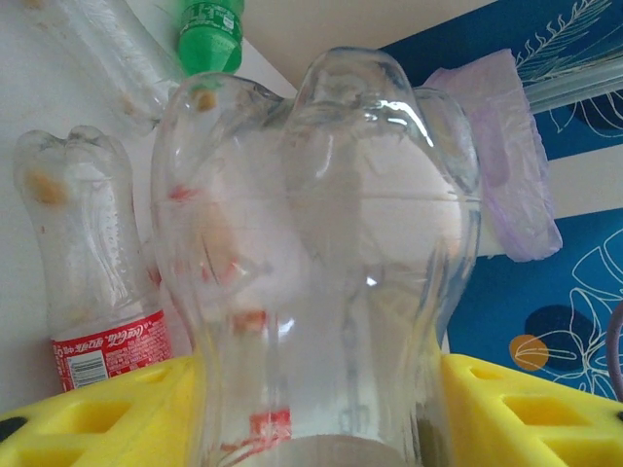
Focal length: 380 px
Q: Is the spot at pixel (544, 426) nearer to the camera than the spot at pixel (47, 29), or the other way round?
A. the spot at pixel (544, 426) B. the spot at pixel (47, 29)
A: A.
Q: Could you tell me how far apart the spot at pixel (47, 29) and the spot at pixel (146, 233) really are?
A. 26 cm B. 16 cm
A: B.
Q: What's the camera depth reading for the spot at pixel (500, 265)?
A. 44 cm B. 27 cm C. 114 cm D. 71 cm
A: D.
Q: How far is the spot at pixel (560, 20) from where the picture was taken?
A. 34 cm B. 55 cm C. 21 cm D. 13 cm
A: B.
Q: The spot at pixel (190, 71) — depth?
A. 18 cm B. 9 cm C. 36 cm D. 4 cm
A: C.
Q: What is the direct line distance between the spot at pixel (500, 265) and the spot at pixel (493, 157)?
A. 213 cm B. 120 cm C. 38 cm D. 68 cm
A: C.
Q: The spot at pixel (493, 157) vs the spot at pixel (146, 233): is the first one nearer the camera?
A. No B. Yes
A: A.
